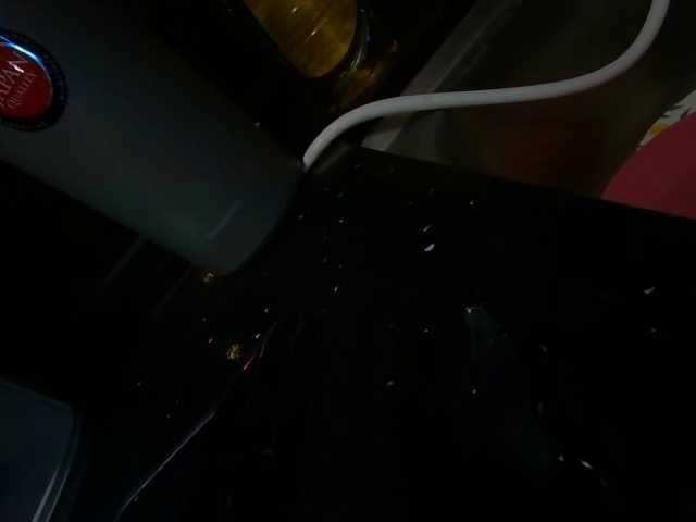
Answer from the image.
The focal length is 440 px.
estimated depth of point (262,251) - 30 cm
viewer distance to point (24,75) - 22 cm
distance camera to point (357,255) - 21 cm
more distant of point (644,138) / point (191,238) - point (644,138)
